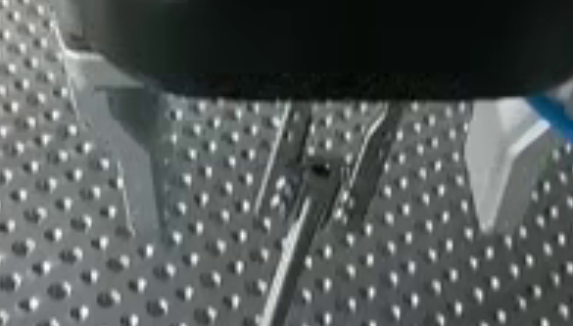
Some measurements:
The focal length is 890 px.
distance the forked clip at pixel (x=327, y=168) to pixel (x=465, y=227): 8.0 inches
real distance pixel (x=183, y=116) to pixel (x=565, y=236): 8.0 inches
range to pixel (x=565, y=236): 17.9 inches
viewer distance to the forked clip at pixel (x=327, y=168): 10.2 inches
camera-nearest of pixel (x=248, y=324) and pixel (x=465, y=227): pixel (x=248, y=324)
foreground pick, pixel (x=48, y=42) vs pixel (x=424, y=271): pixel (x=424, y=271)
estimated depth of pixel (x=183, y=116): 18.2 inches
